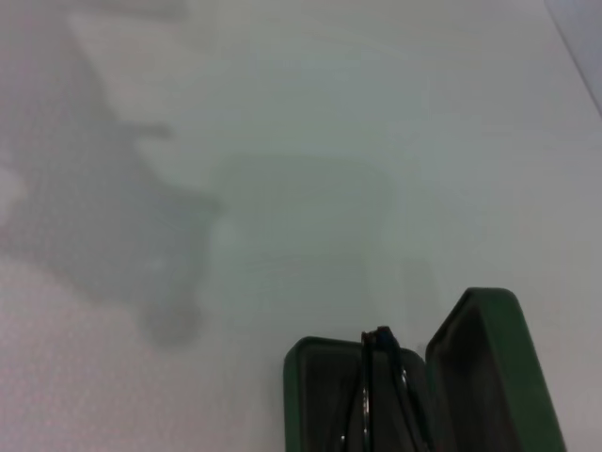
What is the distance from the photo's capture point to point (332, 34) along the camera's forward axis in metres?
0.377

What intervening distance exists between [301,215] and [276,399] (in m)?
0.095

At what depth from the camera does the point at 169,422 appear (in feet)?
0.668

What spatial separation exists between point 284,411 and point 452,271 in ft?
0.441

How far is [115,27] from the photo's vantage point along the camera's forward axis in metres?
0.296

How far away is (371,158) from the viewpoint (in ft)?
1.076

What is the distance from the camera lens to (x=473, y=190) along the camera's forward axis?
1.157ft

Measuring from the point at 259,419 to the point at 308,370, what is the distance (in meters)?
0.026

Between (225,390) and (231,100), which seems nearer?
(225,390)

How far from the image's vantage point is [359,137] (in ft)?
1.095

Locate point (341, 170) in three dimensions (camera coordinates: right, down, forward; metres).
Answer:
(0.019, -0.031, 0.313)

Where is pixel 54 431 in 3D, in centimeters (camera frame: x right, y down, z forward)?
(-8.2, 6.6, 18.6)

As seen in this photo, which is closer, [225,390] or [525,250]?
[225,390]

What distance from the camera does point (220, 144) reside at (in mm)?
285

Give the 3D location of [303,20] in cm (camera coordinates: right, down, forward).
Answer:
(-0.3, -13.4, 37.2)

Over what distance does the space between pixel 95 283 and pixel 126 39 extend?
0.461 feet

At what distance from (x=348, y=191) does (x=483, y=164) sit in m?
0.116

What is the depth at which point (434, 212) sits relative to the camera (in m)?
0.328

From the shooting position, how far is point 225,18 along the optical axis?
0.339 metres

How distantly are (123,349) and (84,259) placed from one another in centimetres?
4.0
